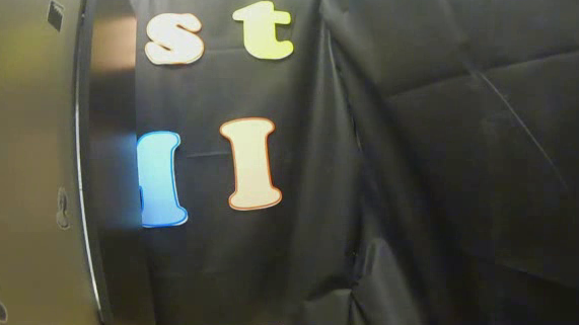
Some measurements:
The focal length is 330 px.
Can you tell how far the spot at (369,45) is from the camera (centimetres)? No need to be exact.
80 centimetres.
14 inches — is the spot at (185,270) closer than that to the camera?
No.
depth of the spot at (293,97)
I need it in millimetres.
980 millimetres.
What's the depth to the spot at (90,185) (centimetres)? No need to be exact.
33 centimetres.
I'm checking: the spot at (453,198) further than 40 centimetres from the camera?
Yes.
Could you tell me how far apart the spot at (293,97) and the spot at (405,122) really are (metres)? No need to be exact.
0.38 metres.
